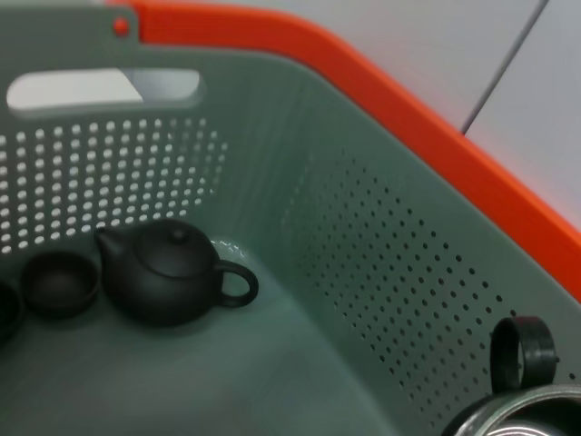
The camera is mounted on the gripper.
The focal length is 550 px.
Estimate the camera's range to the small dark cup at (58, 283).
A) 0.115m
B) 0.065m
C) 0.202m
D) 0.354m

D)

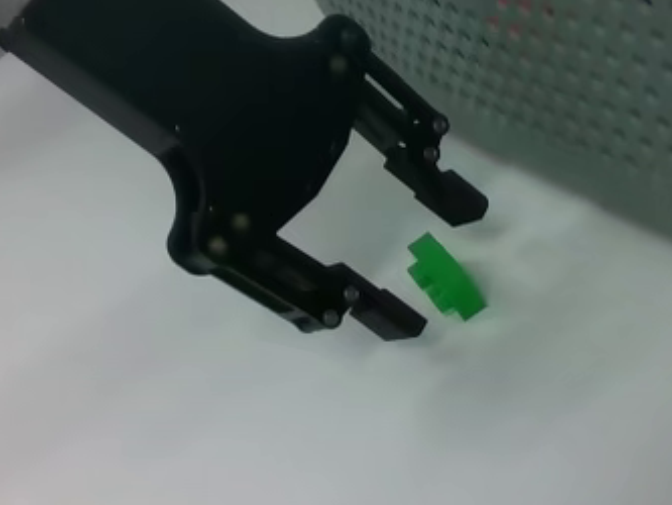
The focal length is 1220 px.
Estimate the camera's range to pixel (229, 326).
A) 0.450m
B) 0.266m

A)

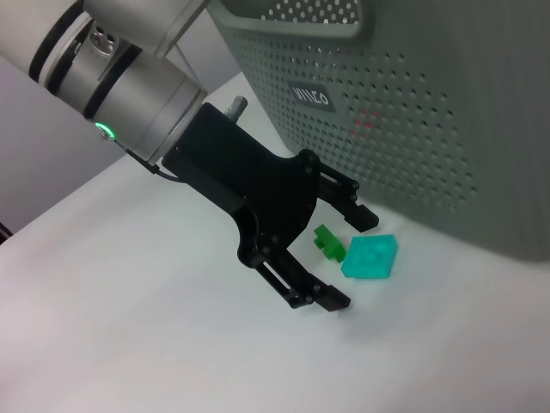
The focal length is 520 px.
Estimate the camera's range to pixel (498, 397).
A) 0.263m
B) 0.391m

A)

